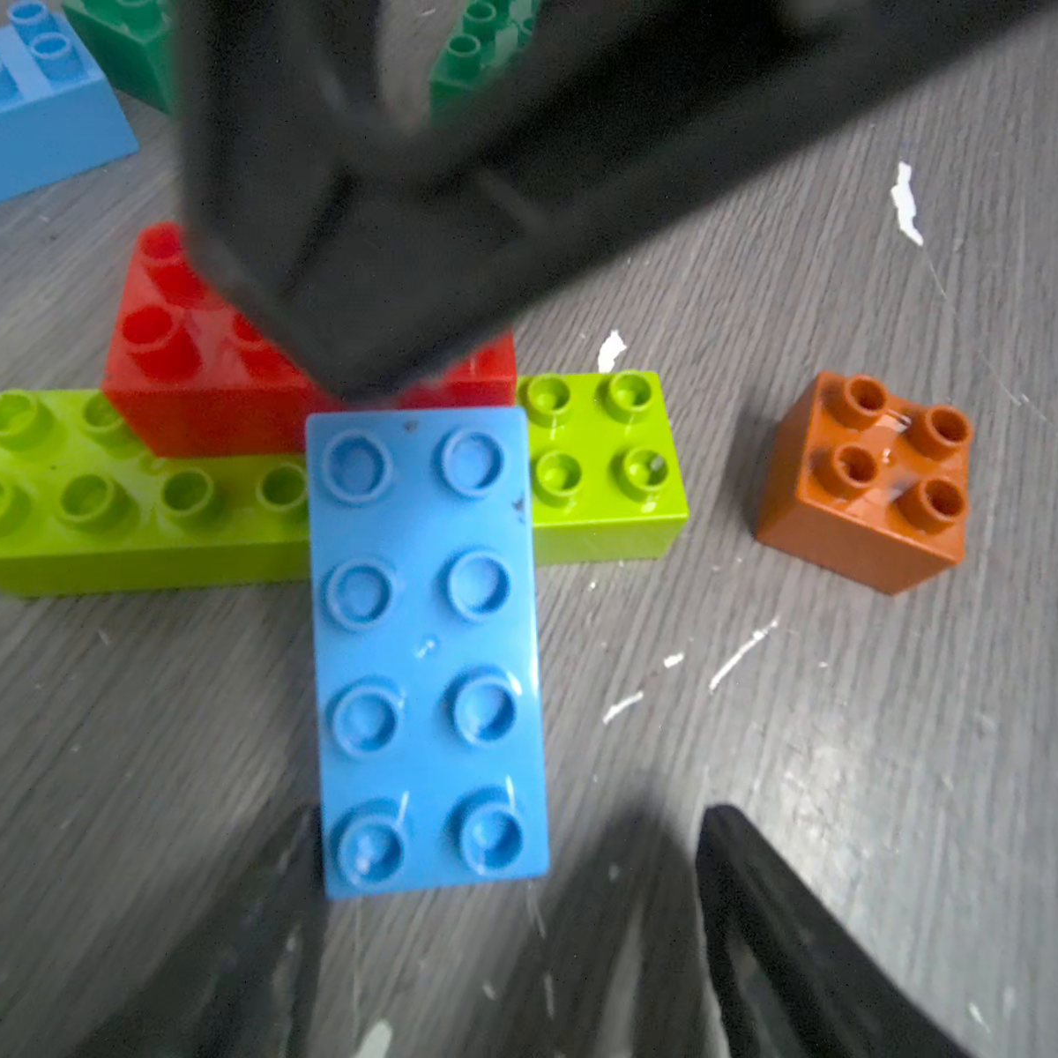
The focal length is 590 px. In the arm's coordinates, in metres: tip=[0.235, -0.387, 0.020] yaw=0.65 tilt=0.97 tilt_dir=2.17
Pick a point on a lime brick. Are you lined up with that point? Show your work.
Lime brick: pixel (118, 513)
Spot straight below the gripper: (505, 842)
Offset right in the picture ≈ -0.065 m
Offset up in the picture ≈ 0.045 m
Picture right, in the arm's axes = (cos(yaw), sin(yaw)) = (cos(0.65), sin(0.65)) = (0.796, 0.605)
Picture up, in the arm's axes = (-sin(yaw), cos(yaw)) = (-0.605, 0.796)
Move = offset right × picture right + offset up × picture up = -0.065 × (0.796, 0.605) + 0.045 × (-0.605, 0.796) = (-0.079, -0.004) m
Goal = tip + move = (0.235, -0.387) + (-0.079, -0.004) = (0.156, -0.391) m
Distance to move = √((-0.079)² + (-0.004)²) = 0.079 m
Lined up (within 0.02 m)? 0.079 ≥ 0.02, so no
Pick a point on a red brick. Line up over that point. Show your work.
Red brick: pixel (191, 366)
Spot straight below the gripper: (505, 842)
Offset right in the picture ≈ -0.049 m
Offset up in the picture ≈ 0.060 m
Picture right, in the arm's axes = (cos(yaw), sin(yaw)) = (cos(0.65), sin(0.65)) = (0.796, 0.605)
Picture up, in the arm's axes = (-sin(yaw), cos(yaw)) = (-0.605, 0.796)
Move = offset right × picture right + offset up × picture up = -0.049 × (0.796, 0.605) + 0.060 × (-0.605, 0.796) = (-0.075, 0.018) m
Goal = tip + move = (0.235, -0.387) + (-0.075, 0.018) = (0.160, -0.369) m
Distance to move = √((-0.075)² + 0.018²) = 0.077 m
Lined up to begin with (within 0.02 m)? 0.077 ≥ 0.02, so no
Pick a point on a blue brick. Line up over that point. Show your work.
Blue brick: pixel (427, 650)
Spot straight below the gripper: (505, 842)
Offset right in the picture ≈ -0.012 m
Offset up in the picture ≈ 0.022 m
Picture right, in the arm's axes = (cos(yaw), sin(yaw)) = (cos(0.65), sin(0.65)) = (0.796, 0.605)
Picture up, in the arm's axes = (-sin(yaw), cos(yaw)) = (-0.605, 0.796)
Move = offset right × picture right + offset up × picture up = -0.012 × (0.796, 0.605) + 0.022 × (-0.605, 0.796) = (-0.023, 0.010) m
Goal = tip + move = (0.235, -0.387) + (-0.023, 0.010) = (0.212, -0.377) m
Distance to move = √((-0.023)² + 0.010²) = 0.025 m
Lined up to begin with (within 0.02 m)? 0.025 ≥ 0.02, so no
